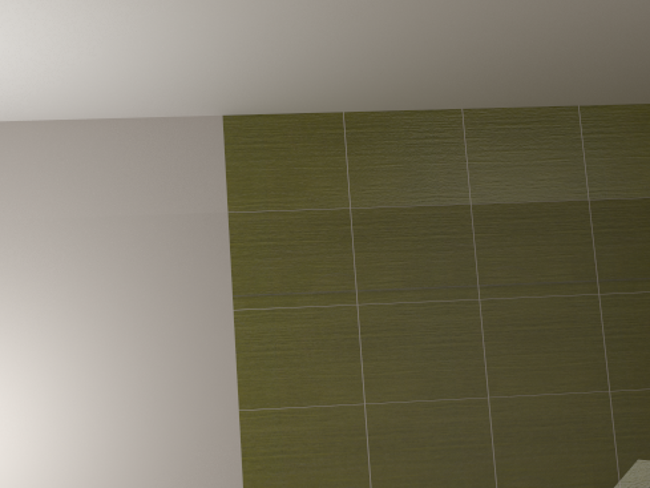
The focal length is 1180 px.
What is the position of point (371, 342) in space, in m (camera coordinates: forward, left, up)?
(4.90, -0.19, -0.41)

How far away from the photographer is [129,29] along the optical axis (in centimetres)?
408

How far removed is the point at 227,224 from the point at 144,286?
44cm

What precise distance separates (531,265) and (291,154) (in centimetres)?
112

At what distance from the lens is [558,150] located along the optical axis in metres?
5.20

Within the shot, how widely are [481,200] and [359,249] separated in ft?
1.90

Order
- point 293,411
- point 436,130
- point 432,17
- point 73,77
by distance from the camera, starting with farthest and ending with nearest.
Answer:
point 436,130 → point 293,411 → point 73,77 → point 432,17

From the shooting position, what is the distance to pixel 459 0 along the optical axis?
13.3ft

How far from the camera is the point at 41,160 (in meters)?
4.87

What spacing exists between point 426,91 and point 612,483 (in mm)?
1795

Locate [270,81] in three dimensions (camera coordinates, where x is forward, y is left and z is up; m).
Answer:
(4.68, 0.22, 0.64)

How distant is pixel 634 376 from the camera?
16.5 ft

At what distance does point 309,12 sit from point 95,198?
135cm

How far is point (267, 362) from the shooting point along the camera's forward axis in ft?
15.8

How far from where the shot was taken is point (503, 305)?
16.4 feet

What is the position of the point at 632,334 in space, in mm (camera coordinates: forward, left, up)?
(5059, -1301, -386)

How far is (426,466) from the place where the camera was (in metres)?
4.81

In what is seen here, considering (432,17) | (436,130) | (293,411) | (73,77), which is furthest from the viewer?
(436,130)

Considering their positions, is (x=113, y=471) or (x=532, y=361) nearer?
(x=113, y=471)

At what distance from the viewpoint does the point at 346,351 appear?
192 inches

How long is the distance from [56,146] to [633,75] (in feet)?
7.85

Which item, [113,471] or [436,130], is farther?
[436,130]
